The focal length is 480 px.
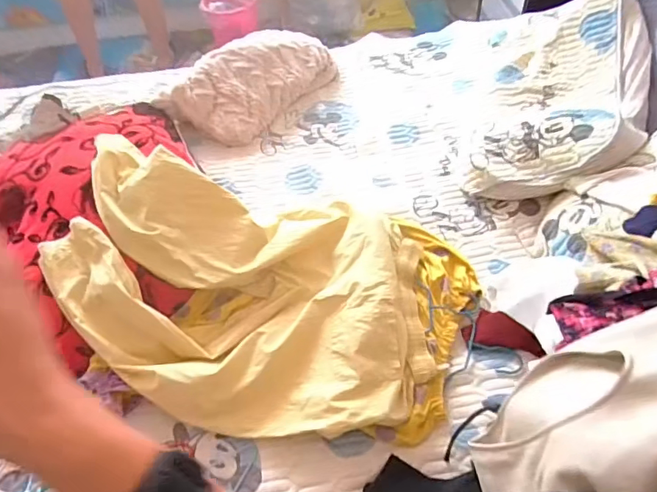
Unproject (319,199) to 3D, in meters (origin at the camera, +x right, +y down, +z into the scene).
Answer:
(-0.021, -0.105, 1.086)

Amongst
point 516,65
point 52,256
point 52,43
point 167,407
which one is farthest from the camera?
point 52,43

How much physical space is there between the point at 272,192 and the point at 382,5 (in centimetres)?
159.6

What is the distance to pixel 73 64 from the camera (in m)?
2.327

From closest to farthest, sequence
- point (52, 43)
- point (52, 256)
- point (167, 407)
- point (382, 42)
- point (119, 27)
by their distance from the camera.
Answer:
point (167, 407) → point (52, 256) → point (382, 42) → point (119, 27) → point (52, 43)

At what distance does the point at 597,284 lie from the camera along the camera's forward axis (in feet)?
2.277

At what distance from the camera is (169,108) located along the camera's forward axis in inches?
46.81

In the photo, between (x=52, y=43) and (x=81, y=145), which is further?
(x=52, y=43)

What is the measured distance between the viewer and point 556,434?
492 mm

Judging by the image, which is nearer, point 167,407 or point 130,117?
point 167,407

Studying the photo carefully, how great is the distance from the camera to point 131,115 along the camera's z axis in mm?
1110

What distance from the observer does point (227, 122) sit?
120.2 cm

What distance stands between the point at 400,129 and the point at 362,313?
22.76 inches

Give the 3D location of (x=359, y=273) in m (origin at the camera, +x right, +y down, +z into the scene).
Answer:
(0.056, 0.049, 0.870)

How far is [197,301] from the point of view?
0.899 m

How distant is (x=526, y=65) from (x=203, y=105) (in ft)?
2.667

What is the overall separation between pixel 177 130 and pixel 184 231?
1.315 feet

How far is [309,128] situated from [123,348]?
0.709m

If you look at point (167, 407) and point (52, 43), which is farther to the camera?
point (52, 43)

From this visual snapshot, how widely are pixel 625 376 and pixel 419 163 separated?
2.512ft

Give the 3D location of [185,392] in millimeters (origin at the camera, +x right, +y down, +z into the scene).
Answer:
(-226, 232, 767)

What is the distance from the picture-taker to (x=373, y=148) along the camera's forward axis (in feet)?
3.896

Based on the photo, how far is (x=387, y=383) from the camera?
780mm
